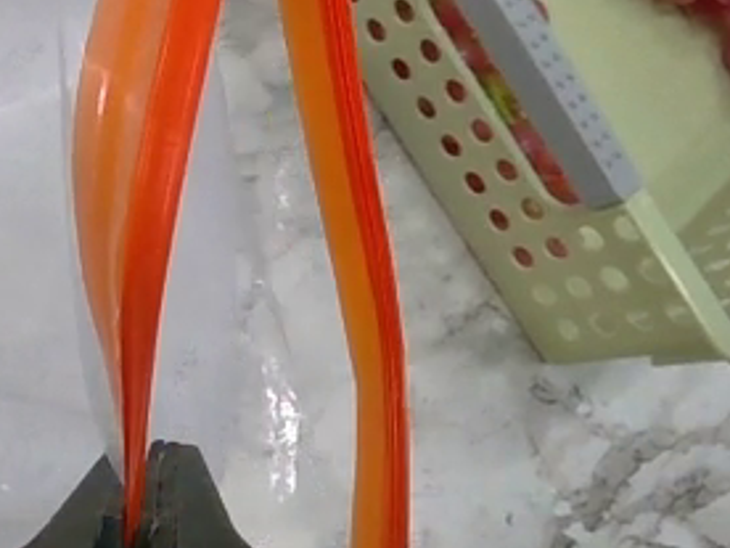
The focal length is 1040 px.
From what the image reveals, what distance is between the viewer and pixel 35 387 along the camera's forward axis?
274 millimetres

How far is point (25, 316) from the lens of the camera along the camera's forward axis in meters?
0.276

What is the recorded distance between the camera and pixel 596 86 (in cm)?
42.0

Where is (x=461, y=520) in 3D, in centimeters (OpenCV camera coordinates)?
(3.1, 8.1, 34.5)

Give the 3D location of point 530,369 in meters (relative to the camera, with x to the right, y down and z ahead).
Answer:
(0.056, 0.034, 0.376)

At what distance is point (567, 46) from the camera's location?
16.37 inches

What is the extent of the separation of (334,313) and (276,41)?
3.59 inches

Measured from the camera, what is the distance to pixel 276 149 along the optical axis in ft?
1.098

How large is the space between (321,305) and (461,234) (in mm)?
63

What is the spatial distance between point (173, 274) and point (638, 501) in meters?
0.196

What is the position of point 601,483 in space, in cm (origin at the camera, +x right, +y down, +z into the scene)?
(8.3, 7.5, 38.4)

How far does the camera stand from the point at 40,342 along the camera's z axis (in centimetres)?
27.7

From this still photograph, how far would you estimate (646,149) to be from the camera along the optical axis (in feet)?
1.403

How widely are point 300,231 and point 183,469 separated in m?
0.210

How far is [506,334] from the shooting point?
37.3 centimetres

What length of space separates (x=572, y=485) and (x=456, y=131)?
13.2 centimetres

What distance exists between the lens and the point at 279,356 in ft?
1.049

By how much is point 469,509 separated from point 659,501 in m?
0.089
